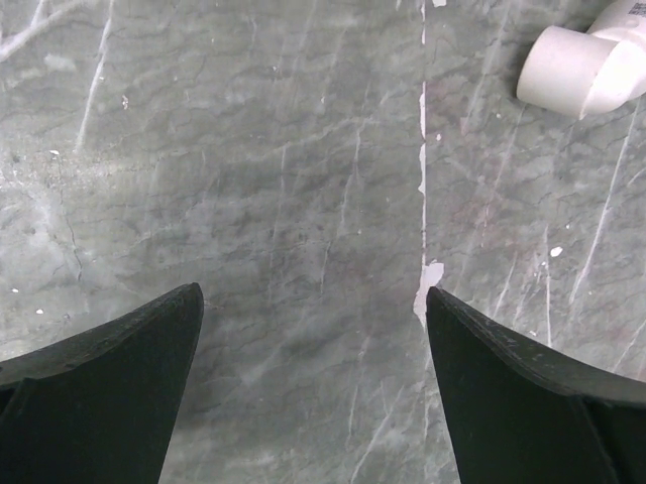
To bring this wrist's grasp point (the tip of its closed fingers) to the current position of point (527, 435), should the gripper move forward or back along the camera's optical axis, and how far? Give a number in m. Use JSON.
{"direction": "back", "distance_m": 0.073}

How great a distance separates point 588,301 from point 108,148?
25.8cm

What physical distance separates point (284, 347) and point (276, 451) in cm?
4.8

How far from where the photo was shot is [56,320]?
0.158 metres

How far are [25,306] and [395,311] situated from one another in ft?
0.487

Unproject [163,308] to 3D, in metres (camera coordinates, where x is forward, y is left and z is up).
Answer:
(0.116, 0.042, -0.018)

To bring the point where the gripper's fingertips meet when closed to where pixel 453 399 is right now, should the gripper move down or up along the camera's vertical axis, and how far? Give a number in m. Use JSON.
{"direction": "down", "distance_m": 0.025}

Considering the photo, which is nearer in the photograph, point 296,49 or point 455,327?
point 455,327

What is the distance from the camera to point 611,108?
18.7cm

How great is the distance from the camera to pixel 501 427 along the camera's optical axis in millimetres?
88

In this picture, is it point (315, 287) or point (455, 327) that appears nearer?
point (455, 327)

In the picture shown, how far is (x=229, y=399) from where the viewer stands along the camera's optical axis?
7.19 inches

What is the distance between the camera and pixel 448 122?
20.4 centimetres

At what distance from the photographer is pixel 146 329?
0.339ft

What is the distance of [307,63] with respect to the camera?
17.9 centimetres

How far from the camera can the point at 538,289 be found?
0.767ft

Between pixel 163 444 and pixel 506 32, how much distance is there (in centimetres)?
22.5

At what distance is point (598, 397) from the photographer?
0.061 meters

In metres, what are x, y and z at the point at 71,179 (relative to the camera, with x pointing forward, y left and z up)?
(0.155, 0.089, 0.022)

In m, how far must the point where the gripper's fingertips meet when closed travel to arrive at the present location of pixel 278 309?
0.041

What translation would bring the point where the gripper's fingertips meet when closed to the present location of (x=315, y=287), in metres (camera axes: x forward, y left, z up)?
(0.041, 0.000, -0.002)

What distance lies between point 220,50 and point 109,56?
0.129 ft

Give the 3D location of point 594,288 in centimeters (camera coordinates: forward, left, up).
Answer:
(24.8, -15.8, -2.7)

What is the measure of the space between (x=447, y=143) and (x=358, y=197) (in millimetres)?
52

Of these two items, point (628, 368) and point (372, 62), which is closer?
point (372, 62)

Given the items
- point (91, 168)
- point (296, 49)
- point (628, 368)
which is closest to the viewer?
point (91, 168)

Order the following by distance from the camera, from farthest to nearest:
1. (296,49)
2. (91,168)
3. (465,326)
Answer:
(296,49), (91,168), (465,326)
